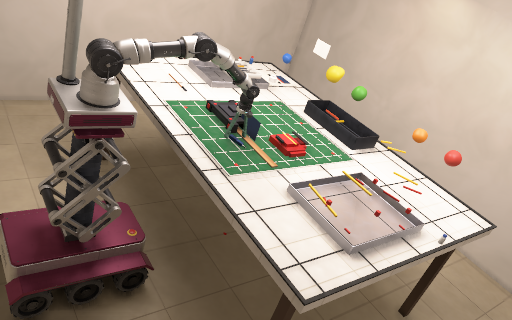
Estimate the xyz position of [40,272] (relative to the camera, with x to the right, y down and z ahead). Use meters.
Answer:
(-0.945, 0.493, 1.829)

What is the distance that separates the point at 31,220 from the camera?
1973 mm

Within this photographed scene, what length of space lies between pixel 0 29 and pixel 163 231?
1.920 meters

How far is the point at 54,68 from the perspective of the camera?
3361 millimetres

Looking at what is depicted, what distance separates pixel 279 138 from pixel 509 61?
1.966 meters

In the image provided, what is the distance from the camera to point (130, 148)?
10.615 ft

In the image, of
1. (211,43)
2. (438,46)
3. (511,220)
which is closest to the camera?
(211,43)

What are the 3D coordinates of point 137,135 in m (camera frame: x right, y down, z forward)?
(-0.973, -0.201, 3.427)

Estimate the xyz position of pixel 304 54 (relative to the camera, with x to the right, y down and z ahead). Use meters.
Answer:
(0.534, -1.161, 4.592)

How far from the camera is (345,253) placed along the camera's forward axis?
1.643 meters

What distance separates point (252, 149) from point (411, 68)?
6.987 feet

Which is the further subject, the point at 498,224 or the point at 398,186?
the point at 498,224

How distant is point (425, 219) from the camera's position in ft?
6.768

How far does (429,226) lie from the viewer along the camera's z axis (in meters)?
2.016

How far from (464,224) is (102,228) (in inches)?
70.54

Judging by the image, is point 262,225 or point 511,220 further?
point 511,220

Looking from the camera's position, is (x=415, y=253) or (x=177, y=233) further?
(x=177, y=233)

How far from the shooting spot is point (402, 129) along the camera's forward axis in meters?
3.713

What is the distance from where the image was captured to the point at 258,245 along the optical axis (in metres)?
1.515

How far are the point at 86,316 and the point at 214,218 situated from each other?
1.068 m

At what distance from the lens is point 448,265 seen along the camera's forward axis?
3.176 m

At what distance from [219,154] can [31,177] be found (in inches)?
55.12

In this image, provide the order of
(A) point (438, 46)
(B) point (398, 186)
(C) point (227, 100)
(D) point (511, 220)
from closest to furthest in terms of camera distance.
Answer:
(B) point (398, 186) < (C) point (227, 100) < (D) point (511, 220) < (A) point (438, 46)
